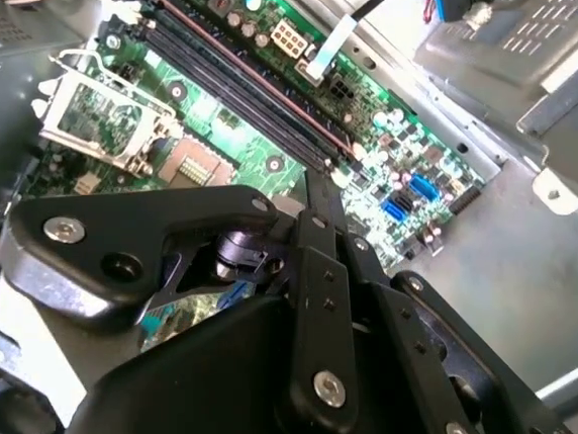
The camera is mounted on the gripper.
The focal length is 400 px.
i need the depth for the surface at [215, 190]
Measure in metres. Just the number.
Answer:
0.108
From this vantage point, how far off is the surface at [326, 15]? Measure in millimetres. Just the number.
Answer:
230
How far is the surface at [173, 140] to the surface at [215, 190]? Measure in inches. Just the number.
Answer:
6.5
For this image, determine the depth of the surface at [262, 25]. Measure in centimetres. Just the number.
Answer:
22.1
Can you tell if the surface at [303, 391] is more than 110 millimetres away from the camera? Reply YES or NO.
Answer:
NO
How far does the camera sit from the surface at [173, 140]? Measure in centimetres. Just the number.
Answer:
25.8
